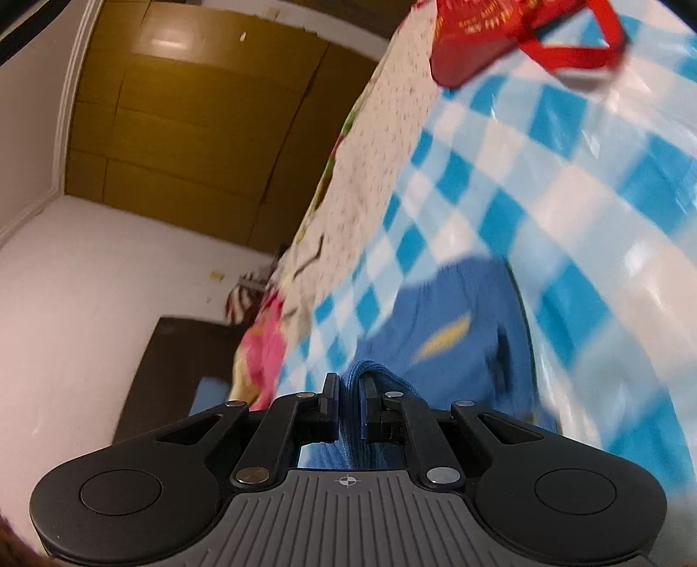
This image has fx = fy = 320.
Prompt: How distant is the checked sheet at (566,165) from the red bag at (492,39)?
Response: Around 211 mm, point to point.

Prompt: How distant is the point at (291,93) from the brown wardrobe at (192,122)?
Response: Around 699 mm, point to point.

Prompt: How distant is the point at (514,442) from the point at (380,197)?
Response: Around 566 mm, point to point.

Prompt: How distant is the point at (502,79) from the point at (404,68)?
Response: Around 436 mm, point to point.

